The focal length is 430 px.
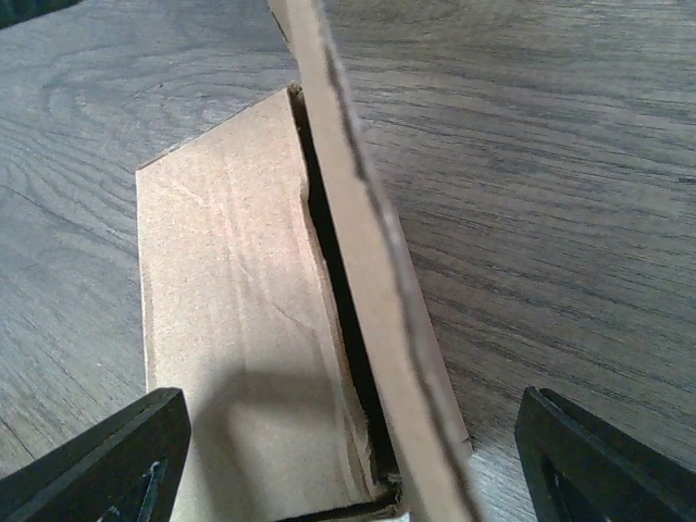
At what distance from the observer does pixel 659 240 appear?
0.16m

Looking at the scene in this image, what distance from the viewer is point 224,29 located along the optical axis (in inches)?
11.90

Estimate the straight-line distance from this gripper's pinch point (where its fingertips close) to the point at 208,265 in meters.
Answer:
0.05

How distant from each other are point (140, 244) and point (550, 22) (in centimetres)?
20.9

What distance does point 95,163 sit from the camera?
0.32 meters

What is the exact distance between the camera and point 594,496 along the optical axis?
0.216 ft

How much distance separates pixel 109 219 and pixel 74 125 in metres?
0.11

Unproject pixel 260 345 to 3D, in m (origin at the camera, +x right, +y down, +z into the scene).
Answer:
(-0.020, 0.020, 0.099)

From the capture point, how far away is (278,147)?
0.370 ft

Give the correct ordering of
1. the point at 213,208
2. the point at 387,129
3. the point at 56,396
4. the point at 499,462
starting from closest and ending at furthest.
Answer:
the point at 213,208
the point at 499,462
the point at 387,129
the point at 56,396

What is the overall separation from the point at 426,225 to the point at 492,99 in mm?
70

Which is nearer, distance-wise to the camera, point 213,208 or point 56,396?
point 213,208

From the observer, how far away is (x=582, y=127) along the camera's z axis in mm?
183

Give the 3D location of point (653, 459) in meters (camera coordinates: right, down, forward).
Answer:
(0.046, 0.030, 0.063)

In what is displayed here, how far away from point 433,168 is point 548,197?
5.4 cm

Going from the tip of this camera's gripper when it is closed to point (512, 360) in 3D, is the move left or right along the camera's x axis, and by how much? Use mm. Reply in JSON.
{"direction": "right", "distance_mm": 65}

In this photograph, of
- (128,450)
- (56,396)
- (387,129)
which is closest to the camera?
(128,450)

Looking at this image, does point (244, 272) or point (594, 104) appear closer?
point (244, 272)

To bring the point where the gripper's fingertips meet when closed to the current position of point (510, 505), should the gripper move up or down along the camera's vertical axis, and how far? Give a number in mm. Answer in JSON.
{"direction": "down", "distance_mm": 56}

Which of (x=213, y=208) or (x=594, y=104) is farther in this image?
(x=594, y=104)

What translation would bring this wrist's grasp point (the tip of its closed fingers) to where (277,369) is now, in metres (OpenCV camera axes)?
(-0.017, -0.010, 0.000)

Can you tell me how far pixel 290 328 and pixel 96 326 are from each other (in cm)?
23.1

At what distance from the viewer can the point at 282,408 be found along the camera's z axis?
3.61 inches

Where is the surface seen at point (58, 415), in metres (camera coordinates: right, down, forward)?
(-0.181, 0.097, 0.264)

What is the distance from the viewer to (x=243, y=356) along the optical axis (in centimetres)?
10.0

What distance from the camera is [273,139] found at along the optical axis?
114 millimetres

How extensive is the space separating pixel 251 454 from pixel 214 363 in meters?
0.02
